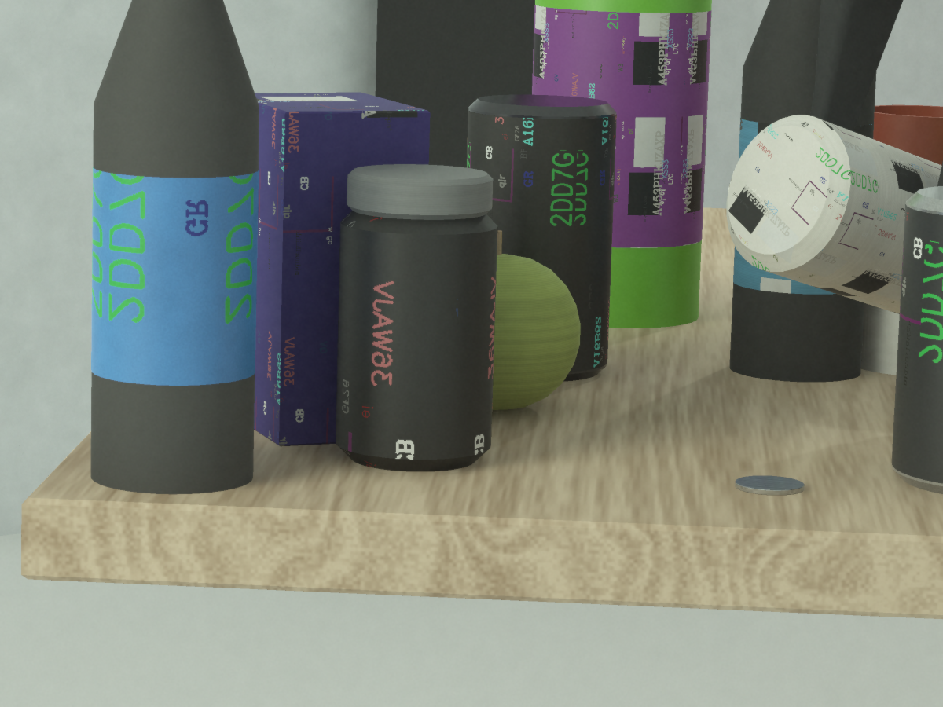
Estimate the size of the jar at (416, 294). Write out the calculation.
Actual span ~ 11.7 cm
Opposite edges: (411, 471), (420, 164)
Apparent span = sqrt((420 - 411)**2 + (471 - 164)**2) = 307 px
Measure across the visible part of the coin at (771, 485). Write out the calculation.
Actual span ~ 2.6 cm
Opposite edges: (735, 483), (803, 487)
Apparent span = sqrt((803 - 735)**2 + (487 - 483)**2) = 68 px
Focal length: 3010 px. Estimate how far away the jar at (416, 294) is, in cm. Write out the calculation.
Distance from the camera = focal length * actual span / apparent span = 3010 * 11.7 / 307 = 114.7 cm
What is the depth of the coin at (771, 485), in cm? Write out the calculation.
Distance from the camera = focal length * actual span / apparent span = 3010 * 2.6 / 68 = 115.1 cm
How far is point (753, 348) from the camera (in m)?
1.357
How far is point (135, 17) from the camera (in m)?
1.076
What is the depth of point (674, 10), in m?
1.463
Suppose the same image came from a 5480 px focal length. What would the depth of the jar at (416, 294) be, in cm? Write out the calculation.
Distance from the camera = focal length * actual span / apparent span = 5480 * 11.7 / 307 = 208.8 cm
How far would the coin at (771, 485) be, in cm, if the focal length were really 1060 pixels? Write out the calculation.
Distance from the camera = focal length * actual span / apparent span = 1060 * 2.6 / 68 = 40.5 cm
